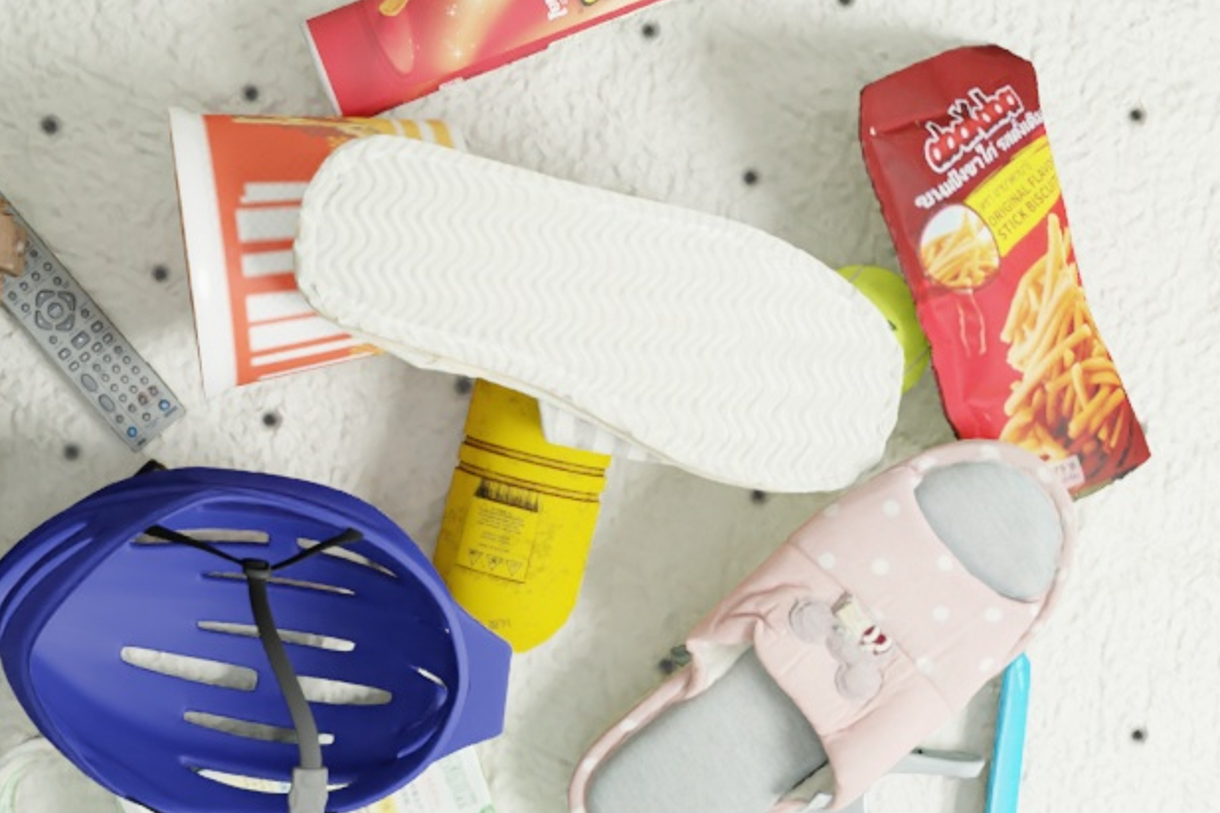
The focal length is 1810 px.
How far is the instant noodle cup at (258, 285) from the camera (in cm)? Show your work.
Opposite edges: (171, 146), (460, 146)
Real size parallel to the image plane: about 12.6 cm
Apparent size = 460 - 171 = 289 px
Depth = focal length * real size / apparent size = 1810 * 12.6 / 289 = 78.9 cm
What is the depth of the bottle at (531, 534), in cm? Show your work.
Opposite edges: (537, 403), (485, 625)
Real size parallel to the image plane: about 10.4 cm
Apparent size = sqrt((537 - 485)^2 + (625 - 403)^2) = 228 px
Depth = focal length * real size / apparent size = 1810 * 10.4 / 228 = 82.6 cm
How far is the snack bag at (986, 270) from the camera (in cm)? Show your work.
Opposite edges: (942, 52), (1076, 493)
Real size parallel to the image plane: about 20.9 cm
Apparent size = sqrt((1076 - 942)^2 + (493 - 52)^2) = 461 px
Depth = focal length * real size / apparent size = 1810 * 20.9 / 461 = 82.1 cm
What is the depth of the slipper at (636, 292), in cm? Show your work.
Opposite edges: (297, 223), (902, 400)
Real size parallel to the image plane: about 26.4 cm
Apparent size = sqrt((902 - 297)^2 + (400 - 223)^2) = 630 px
Depth = focal length * real size / apparent size = 1810 * 26.4 / 630 = 75.8 cm
